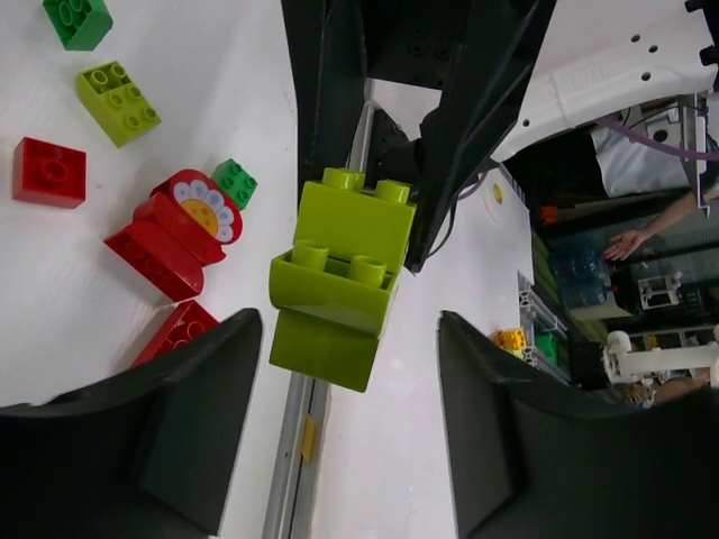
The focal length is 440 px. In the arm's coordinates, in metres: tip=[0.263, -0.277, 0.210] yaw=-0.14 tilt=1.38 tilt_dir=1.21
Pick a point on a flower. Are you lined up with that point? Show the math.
Flower: at (200, 201)
Spot straight below the gripper: (107, 380)
Offset right in the picture ≈ 0.024 m
Offset up in the picture ≈ 0.126 m
Picture right, in the arm's axes = (cos(yaw), sin(yaw)) = (cos(-0.14), sin(-0.14)) = (0.990, -0.140)
Picture up, in the arm's axes = (-sin(yaw), cos(yaw)) = (0.140, 0.990)
Move = offset right * picture right + offset up * picture up = 0.024 * (0.990, -0.140) + 0.126 * (0.140, 0.990) = (0.041, 0.121) m
New position = tip + move = (0.263, -0.277) + (0.041, 0.121) = (0.304, -0.156) m
Length of the move = sqrt(0.041^2 + 0.121^2) = 0.128 m
Lined up (within 0.02 m)? 0.128 >= 0.02, so no
